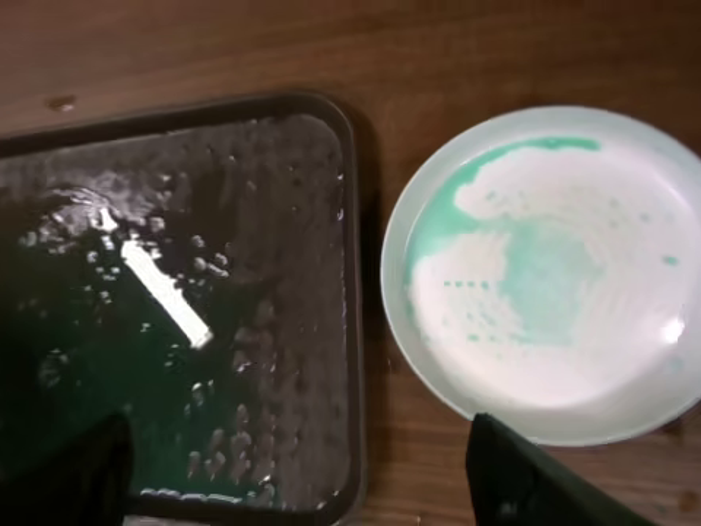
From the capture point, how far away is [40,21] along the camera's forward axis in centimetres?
39.8

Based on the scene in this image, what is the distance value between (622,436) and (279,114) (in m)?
0.287

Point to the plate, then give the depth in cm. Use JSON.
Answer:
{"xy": [567, 278], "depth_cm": 29.1}

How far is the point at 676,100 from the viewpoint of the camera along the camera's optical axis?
29.8cm

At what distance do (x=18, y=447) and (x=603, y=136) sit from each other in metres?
0.466

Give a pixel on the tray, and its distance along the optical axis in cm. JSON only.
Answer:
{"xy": [129, 306], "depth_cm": 34.5}

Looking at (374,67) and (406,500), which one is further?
(374,67)

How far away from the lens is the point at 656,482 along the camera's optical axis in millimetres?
274

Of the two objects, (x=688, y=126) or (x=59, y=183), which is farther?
(x=59, y=183)

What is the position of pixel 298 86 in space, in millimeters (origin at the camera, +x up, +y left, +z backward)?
(128, 38, -343)

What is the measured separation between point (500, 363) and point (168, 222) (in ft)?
0.818

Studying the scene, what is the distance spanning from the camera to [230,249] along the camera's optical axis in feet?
1.100

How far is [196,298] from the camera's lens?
0.335 metres

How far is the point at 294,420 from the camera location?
313 millimetres

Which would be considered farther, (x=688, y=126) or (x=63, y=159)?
(x=63, y=159)

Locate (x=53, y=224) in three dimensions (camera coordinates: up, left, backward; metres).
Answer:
(0.032, 0.246, -0.366)

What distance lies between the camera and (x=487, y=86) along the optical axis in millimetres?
319

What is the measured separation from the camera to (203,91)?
358 millimetres

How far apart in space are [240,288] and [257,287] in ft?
0.043
